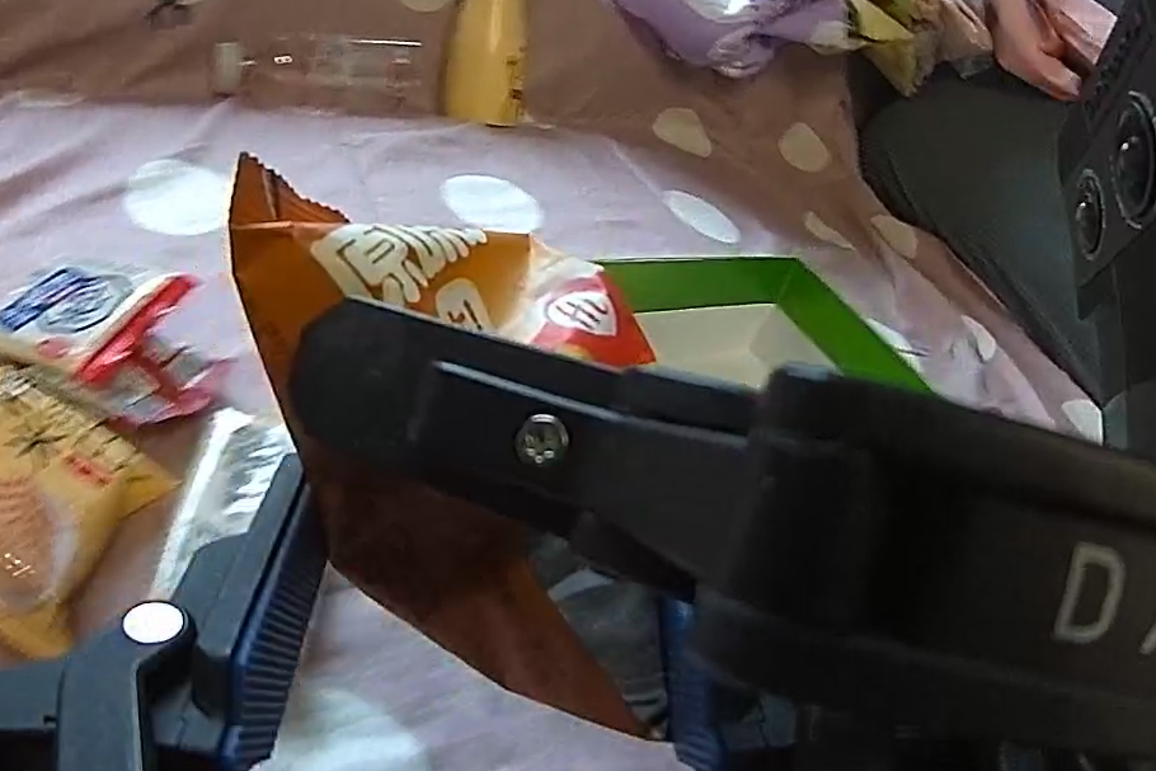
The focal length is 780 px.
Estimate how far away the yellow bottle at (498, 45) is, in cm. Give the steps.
Real size ≈ 6.7 cm
Opposite edges: (447, 42), (527, 47)
Size in the image = √((527 − 447)² + (47 − 42)²) = 80 px
Depth = focal length × real size / size in the image = 780 × 6.7 / 80 = 65.3 cm
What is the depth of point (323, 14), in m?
0.588
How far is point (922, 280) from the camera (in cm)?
69.4
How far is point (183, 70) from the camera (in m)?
0.550
